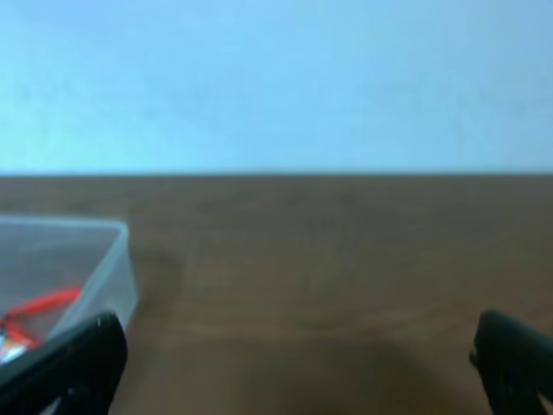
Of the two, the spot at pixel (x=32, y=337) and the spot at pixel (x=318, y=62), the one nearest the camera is the spot at pixel (x=32, y=337).
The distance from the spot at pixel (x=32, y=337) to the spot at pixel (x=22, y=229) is 107 millimeters.
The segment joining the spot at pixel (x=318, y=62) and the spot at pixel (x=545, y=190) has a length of 425 millimeters.
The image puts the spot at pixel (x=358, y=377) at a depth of 333 millimeters.
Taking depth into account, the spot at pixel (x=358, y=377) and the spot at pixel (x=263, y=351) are 92 millimeters apart.
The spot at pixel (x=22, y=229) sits 387 millimeters from the camera.
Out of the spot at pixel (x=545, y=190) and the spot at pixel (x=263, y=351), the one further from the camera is the spot at pixel (x=545, y=190).
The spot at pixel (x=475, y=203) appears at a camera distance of 564 millimeters.
